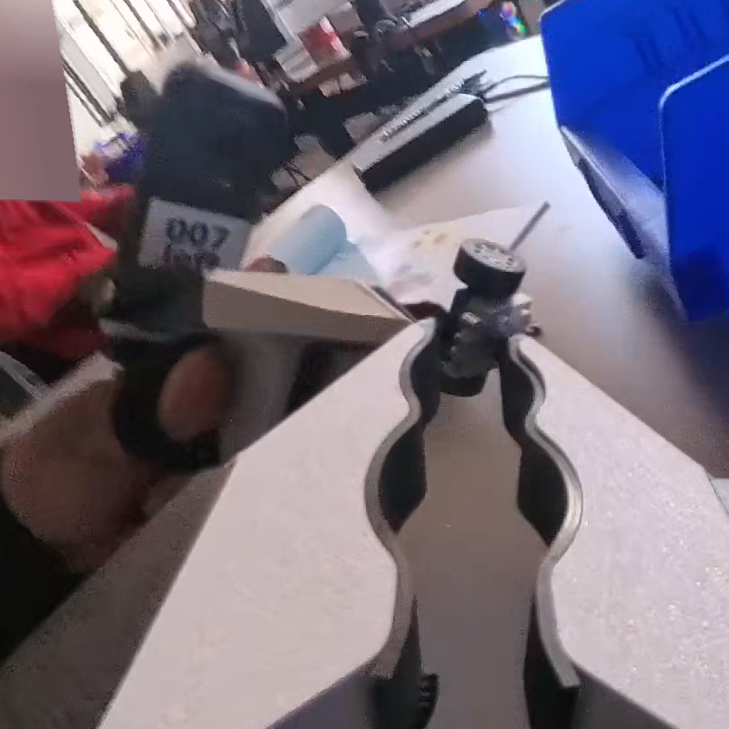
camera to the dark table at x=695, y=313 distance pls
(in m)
Estimated at 0.225 m.
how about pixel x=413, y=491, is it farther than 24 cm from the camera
Nope
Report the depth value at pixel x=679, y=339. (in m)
0.271 m from the camera.
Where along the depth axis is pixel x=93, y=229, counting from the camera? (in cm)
164.4 cm from the camera.
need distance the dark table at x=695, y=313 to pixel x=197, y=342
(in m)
That's roughly 0.154 m.
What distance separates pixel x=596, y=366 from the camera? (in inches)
It's 11.4 in away.
